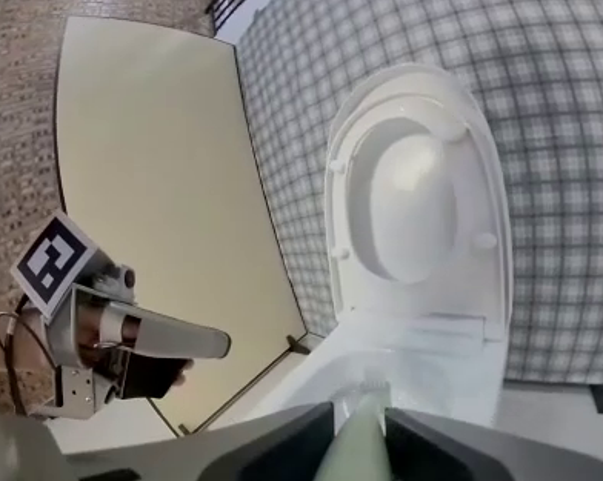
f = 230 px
Q: From where this photo was taken, how far away is pixel [251, 344]? Tell me briefly.
A: 110.5 centimeters or so.
Q: the depth at pixel [573, 285]? Tell me briefly.
A: Its depth is about 33.0 centimeters.
Q: Looking at this photo, what's the depth of pixel [549, 303]? Tell me briefly.
A: I'd say 37.7 centimeters.
Q: Is it pixel [556, 171] or pixel [186, 163] that's farther from the camera? Tell me briefly.
A: Pixel [186, 163] is the more distant one.
Q: Pixel [193, 412] — depth? Tell me briefly.
A: Maybe 82.5 centimeters.
Q: How far away does pixel [519, 348] sit from the point where this was shot? Tell me briefly.
A: Maybe 44.4 centimeters.
Q: Distance of pixel [556, 171] relative to pixel [186, 163]? Tell me briefly.
A: About 129.7 centimeters, straight-line.
